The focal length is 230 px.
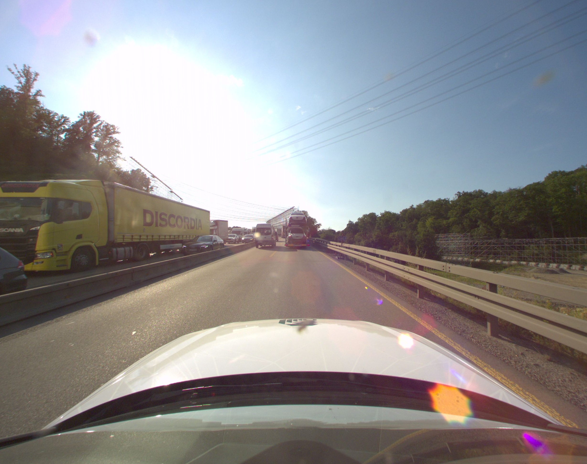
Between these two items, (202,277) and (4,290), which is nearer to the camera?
(4,290)

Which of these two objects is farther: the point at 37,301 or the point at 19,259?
the point at 19,259

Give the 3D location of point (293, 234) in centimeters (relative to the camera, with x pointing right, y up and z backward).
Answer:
(6, -23, -2348)

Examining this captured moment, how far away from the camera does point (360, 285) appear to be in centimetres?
672

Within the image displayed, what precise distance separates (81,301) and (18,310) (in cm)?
119

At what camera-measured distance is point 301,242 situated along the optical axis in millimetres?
24965

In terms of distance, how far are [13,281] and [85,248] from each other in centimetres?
593

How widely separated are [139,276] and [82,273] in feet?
13.6

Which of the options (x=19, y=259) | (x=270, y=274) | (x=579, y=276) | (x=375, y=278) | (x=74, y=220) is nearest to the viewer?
(x=19, y=259)

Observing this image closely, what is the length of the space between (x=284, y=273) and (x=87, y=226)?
341 inches

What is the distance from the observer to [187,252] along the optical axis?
1585 cm

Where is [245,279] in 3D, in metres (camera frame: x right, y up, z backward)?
(-1.62, -1.57, -7.80)

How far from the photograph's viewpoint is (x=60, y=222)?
28.6ft

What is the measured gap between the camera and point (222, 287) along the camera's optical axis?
21.8 ft

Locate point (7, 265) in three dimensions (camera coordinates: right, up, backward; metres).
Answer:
(-6.05, -0.70, -4.93)

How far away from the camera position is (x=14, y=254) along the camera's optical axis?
517cm

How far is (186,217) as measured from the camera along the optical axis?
63.5 ft

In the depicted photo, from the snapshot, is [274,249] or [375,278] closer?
[375,278]

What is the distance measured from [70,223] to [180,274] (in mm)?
4835

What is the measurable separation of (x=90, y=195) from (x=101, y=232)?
1.65 metres

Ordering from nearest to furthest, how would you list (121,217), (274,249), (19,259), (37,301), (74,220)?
(37,301) → (19,259) → (74,220) → (121,217) → (274,249)

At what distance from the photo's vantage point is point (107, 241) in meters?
11.0

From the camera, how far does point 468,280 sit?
188ft
